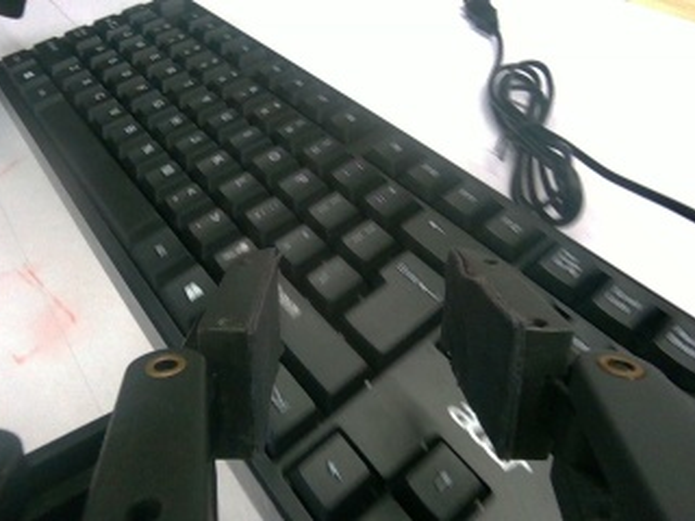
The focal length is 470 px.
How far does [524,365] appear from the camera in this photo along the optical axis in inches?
2.89

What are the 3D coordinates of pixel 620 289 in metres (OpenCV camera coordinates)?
(0.084, 0.009, 0.150)

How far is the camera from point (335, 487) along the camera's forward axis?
0.12 meters

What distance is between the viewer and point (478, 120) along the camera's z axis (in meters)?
0.24

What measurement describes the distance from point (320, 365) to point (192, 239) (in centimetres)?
7.0

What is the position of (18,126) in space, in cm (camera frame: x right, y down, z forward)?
(-17.8, -7.3, 24.4)

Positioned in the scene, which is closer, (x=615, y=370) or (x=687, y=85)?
(x=615, y=370)

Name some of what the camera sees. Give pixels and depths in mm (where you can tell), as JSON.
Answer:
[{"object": "faint red square", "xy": [24, 311], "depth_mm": 171}, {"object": "cable", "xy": [537, 142]}]

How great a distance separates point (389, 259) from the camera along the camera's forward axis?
162 mm

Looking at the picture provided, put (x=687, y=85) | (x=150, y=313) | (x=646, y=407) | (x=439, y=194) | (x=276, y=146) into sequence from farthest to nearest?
(x=687, y=85)
(x=276, y=146)
(x=439, y=194)
(x=150, y=313)
(x=646, y=407)

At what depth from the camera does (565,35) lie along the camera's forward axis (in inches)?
11.79

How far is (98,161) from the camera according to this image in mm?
198

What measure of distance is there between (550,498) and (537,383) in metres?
0.06

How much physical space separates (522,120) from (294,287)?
0.14 m

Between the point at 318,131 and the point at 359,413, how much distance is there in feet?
0.40

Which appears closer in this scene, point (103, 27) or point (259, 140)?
point (259, 140)

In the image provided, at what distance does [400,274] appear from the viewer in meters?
0.15

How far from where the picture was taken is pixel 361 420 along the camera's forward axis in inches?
5.09
